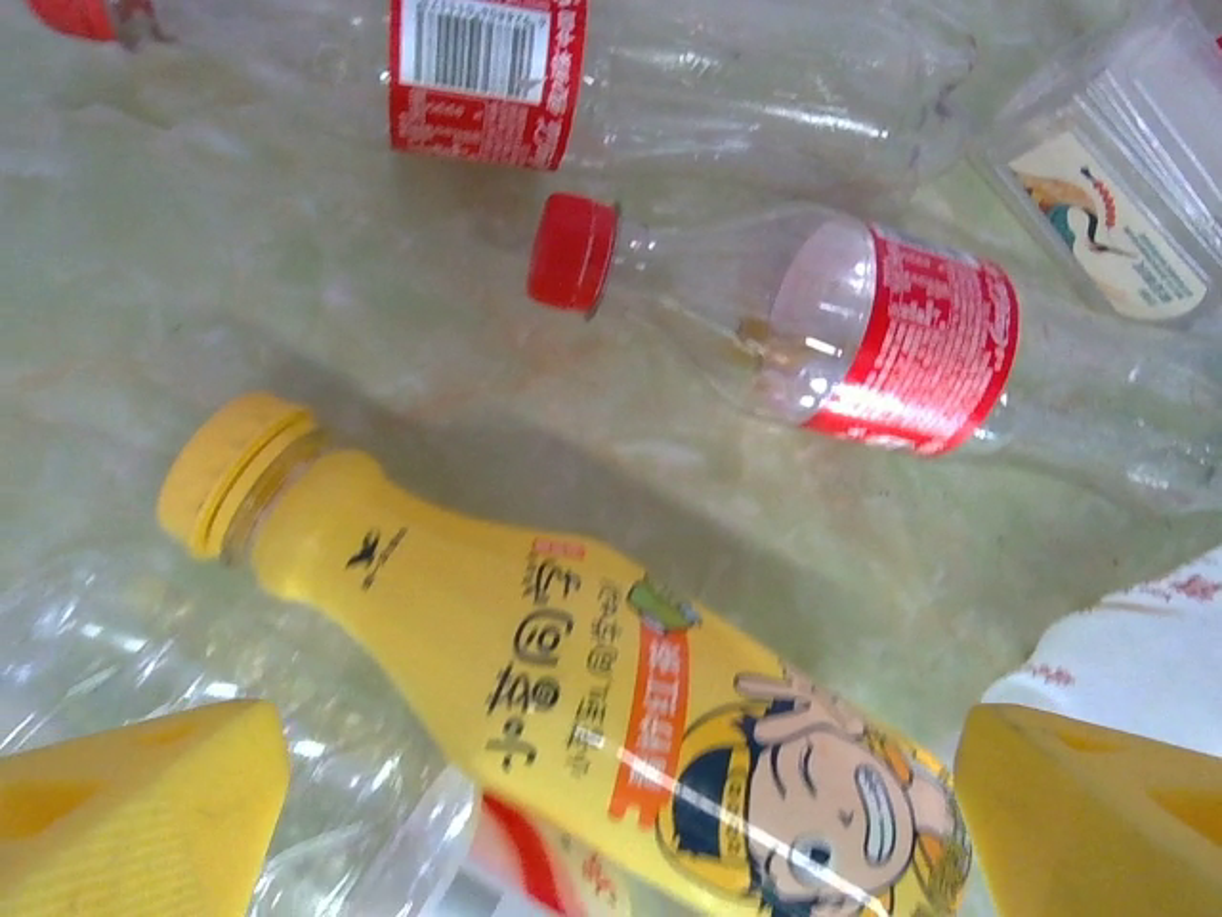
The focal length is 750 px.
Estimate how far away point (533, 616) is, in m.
0.17
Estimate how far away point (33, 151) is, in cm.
20.0
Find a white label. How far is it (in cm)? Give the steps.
Location: (1117, 247)
Edge pixels: (1031, 149), (1179, 316)
Span in pixels = sqrt((1179 - 1031)^2 + (316 - 149)^2) = 223 px
Actual span ≈ 7.7 cm
Distance from the camera = focal length * actual span / span in pixels = 750 * 7.7 / 223 = 25.9 cm
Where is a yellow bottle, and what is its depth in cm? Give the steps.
Location: (587, 692)
Edge pixels: (496, 791), (640, 568)
Span in pixels = sqrt((640 - 496)^2 + (791 - 568)^2) = 265 px
Actual span ≈ 6.1 cm
Distance from the camera = focal length * actual span / span in pixels = 750 * 6.1 / 265 = 17.3 cm
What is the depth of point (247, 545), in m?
0.18
